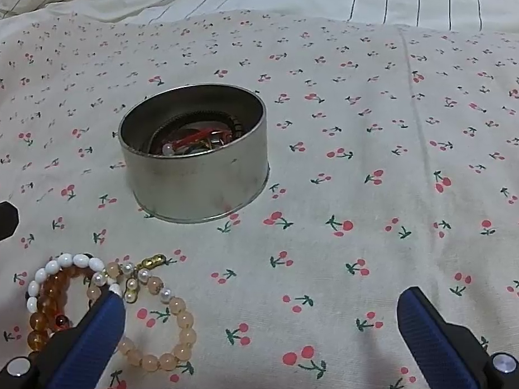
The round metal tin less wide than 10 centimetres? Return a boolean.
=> True
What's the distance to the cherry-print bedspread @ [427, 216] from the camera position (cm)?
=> 17.4
